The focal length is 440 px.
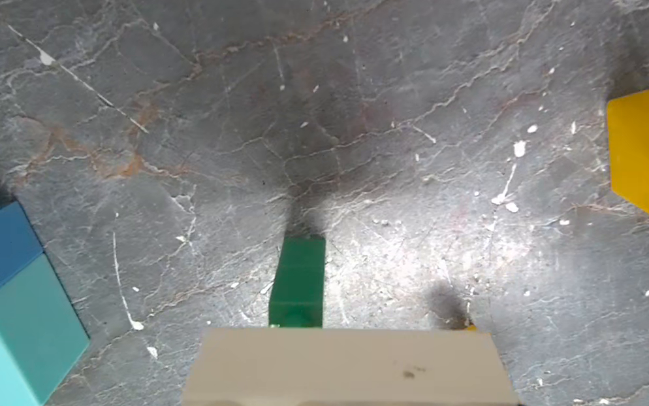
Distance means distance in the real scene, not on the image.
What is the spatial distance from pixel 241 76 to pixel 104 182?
0.06 m

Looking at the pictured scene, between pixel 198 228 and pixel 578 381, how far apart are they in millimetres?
165

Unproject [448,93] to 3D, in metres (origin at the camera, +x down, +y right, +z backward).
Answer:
(-0.034, 0.041, -0.140)

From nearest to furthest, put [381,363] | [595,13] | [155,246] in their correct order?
[381,363]
[595,13]
[155,246]

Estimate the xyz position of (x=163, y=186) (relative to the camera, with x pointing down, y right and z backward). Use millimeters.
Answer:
(-5, -55, -153)

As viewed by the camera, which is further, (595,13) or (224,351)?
(595,13)

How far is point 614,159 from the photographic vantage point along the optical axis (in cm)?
14.4

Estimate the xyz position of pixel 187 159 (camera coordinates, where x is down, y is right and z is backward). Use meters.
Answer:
(-0.014, -0.046, -0.150)

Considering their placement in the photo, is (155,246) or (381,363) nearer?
(381,363)

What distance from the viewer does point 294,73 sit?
0.14 m

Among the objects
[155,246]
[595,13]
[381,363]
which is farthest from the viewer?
[155,246]

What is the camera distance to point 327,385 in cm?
8.3

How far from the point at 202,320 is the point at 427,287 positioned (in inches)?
3.42

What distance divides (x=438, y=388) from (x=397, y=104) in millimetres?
86

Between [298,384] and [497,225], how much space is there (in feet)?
0.34

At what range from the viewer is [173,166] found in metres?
0.15

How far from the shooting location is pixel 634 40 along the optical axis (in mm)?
133

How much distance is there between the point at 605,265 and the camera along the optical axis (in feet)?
0.53

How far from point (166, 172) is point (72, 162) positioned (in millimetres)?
31

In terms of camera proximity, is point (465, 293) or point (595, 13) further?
point (465, 293)

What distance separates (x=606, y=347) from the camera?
0.571ft

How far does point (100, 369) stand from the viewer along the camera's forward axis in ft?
0.59

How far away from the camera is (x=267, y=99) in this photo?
142 millimetres
